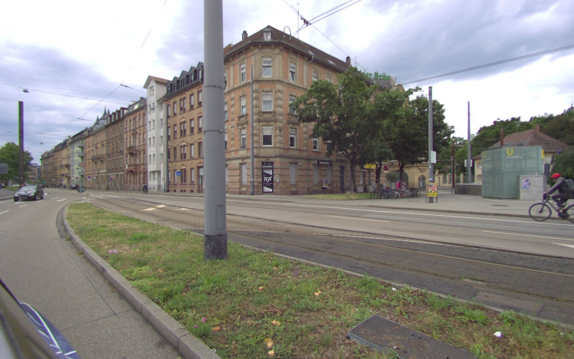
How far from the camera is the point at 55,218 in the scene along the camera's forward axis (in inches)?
560

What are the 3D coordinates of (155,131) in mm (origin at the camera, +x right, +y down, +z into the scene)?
(-20526, -7372, 48365)

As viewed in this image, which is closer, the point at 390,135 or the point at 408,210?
the point at 408,210

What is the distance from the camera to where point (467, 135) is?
43503 mm

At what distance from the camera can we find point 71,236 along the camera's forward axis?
786cm

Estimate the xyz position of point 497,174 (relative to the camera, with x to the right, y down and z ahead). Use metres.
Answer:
(18.70, -0.35, 25.91)

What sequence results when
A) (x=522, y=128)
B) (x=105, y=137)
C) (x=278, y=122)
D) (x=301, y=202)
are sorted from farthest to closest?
(x=522, y=128)
(x=105, y=137)
(x=278, y=122)
(x=301, y=202)

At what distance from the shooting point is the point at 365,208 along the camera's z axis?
17.5 m

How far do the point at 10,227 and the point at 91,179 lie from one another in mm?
74545

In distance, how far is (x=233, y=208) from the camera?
17.8m

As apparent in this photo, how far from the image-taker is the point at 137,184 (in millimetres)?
56217

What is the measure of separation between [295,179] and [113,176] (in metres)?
52.5

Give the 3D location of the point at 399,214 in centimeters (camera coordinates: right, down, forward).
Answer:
(545, 165, 1392)

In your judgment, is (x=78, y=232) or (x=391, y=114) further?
(x=391, y=114)

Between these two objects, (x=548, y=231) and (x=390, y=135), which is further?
(x=390, y=135)

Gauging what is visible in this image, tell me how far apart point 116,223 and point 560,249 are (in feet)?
40.8

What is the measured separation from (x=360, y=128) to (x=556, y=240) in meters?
20.8

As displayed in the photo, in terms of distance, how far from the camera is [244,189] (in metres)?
32.4

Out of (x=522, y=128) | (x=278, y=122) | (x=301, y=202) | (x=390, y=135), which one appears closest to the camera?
(x=301, y=202)

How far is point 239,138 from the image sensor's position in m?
32.8

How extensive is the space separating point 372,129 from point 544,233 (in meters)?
17.5

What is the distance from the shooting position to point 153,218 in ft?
43.5

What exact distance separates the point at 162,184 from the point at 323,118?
1294 inches
